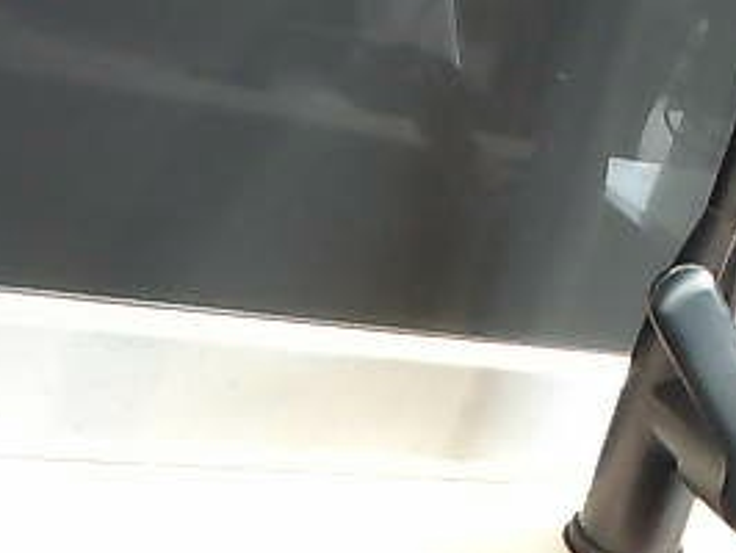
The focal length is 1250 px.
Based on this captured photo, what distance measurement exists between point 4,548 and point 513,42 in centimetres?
25.2

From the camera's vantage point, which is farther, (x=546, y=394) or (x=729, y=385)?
(x=546, y=394)

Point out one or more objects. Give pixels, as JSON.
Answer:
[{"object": "faucet", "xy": [690, 424]}]

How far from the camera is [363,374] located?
0.49m

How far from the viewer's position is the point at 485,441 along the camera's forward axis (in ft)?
1.69

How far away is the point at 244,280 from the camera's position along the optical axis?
0.49m

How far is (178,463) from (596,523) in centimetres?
16.1

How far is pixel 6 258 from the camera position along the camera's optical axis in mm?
460

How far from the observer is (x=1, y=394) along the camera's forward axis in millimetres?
462

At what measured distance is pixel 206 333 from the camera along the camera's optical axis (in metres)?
0.48

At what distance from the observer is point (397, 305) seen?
0.51 m

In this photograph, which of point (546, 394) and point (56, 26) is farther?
point (546, 394)

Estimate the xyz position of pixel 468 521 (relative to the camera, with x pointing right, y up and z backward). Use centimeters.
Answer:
(3.9, -9.6, -48.5)

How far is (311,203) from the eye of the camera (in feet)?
1.58

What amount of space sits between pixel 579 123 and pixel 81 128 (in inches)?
7.30

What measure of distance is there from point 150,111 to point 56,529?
14.6 centimetres

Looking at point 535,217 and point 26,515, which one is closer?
point 26,515

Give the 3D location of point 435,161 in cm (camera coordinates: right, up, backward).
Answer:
(2.6, 4.4, -48.8)
